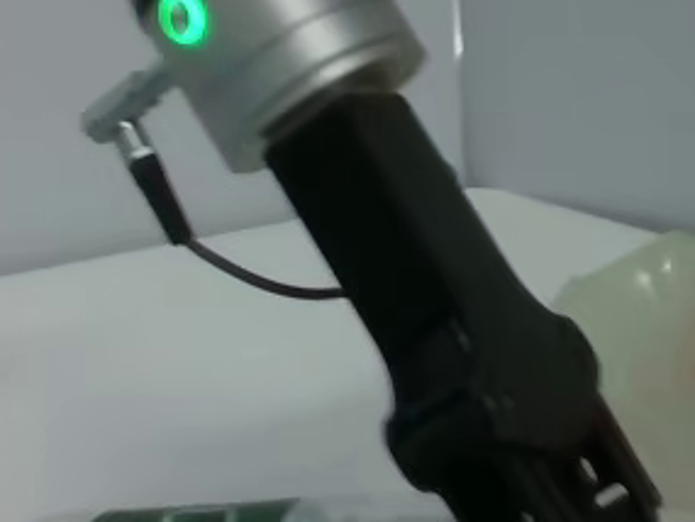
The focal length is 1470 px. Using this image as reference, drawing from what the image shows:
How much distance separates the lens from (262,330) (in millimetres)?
760

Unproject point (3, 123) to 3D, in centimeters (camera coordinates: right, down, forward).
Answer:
(-20.5, -8.3, 89.0)

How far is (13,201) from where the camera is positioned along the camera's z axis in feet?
2.968

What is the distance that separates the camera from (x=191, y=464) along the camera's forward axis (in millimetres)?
593

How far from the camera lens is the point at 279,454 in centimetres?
59.7

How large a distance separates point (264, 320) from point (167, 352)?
0.060m

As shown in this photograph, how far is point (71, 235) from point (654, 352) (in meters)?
0.446

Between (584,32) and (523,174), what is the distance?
0.391ft

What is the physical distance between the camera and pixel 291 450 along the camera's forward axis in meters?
0.599

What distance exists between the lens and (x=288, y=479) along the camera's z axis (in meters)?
0.571

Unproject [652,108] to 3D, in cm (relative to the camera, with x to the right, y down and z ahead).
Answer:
(17.8, -8.9, 85.0)

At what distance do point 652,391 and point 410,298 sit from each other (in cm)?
23.3

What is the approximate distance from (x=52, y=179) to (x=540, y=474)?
2.040 feet

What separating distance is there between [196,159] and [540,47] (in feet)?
0.759

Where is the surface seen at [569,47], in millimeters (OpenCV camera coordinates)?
(137, -132, 900)

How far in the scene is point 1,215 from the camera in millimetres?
904

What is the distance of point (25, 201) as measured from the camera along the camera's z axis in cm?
90.8

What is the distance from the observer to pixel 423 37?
0.993 metres
